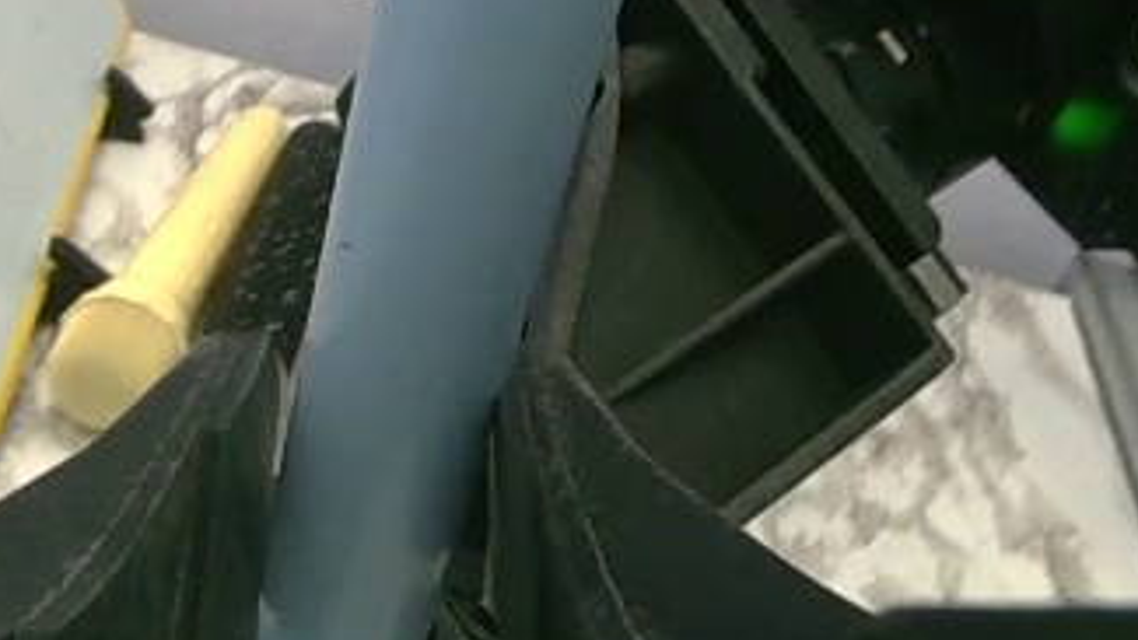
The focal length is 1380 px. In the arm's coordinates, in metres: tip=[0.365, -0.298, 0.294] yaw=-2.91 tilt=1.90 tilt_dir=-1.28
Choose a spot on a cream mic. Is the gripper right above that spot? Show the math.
Cream mic: at (166, 306)
Where the gripper would land: below the picture
Offset right in the picture: about -0.058 m
Offset up in the picture: about 0.307 m
Picture right, in the arm's axes = (cos(yaw), sin(yaw)) = (cos(-2.91), sin(-2.91)) = (-0.973, -0.230)
Picture up, in the arm's axes = (-sin(yaw), cos(yaw)) = (0.230, -0.973)
Move = offset right * picture right + offset up * picture up = -0.058 * (-0.973, -0.230) + 0.307 * (0.230, -0.973) = (0.127, -0.285) m
Goal = tip + move = (0.365, -0.298) + (0.127, -0.285) = (0.492, -0.583) m
Length of the move = sqrt(0.127^2 + (-0.285)^2) = 0.312 m
Lined up (within 0.02 m)? 0.312 >= 0.02, so no
